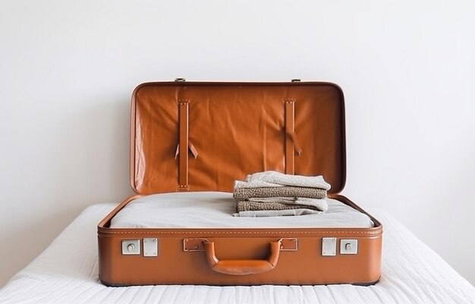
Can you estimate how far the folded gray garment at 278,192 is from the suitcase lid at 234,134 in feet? 1.6
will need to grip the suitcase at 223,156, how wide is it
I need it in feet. 1.8
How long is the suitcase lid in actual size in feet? 1.9
